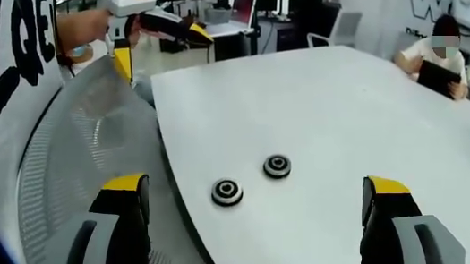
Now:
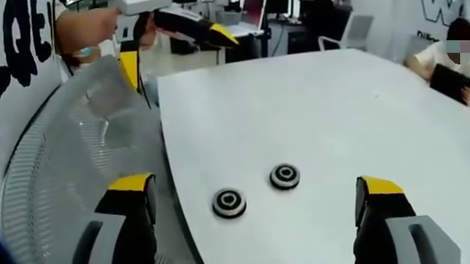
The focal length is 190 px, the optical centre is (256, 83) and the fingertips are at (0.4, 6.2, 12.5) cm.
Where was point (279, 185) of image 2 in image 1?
[272, 174]
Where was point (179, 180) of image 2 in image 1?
[177, 172]
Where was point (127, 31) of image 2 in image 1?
[119, 31]
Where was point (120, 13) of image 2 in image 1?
[111, 15]
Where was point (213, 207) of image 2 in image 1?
[212, 195]
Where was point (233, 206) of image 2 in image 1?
[231, 195]
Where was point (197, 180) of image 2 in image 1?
[195, 171]
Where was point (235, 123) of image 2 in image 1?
[228, 118]
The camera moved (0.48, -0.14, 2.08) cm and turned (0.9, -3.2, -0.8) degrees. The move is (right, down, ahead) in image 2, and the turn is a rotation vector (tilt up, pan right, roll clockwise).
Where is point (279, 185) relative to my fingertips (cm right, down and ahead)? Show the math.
Same point in image 1: (272, 174)
Lens distortion: too large to triangulate
Depth by eye ≈ 23.4 cm
Right of the camera ≈ 3.2 cm
Down from the camera ≈ 14.2 cm
From the fingertips = (right, down, depth) - fingertips = (3.2, 14.2, 23.4) - (0.4, 6.2, 12.5) = (2.8, 8.0, 10.9) cm
Would closing now pinch that exact spot? no
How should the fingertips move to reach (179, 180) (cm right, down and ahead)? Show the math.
Same point in image 1: (177, 172)
Lens distortion: too large to triangulate
Depth by eye ≈ 24.4 cm
Right of the camera ≈ -11.7 cm
Down from the camera ≈ 14.7 cm
From the fingertips = (right, down, depth) - fingertips = (-11.7, 14.7, 24.4) - (0.4, 6.2, 12.5) = (-12.1, 8.5, 11.9) cm
Would closing now pinch that exact spot? no
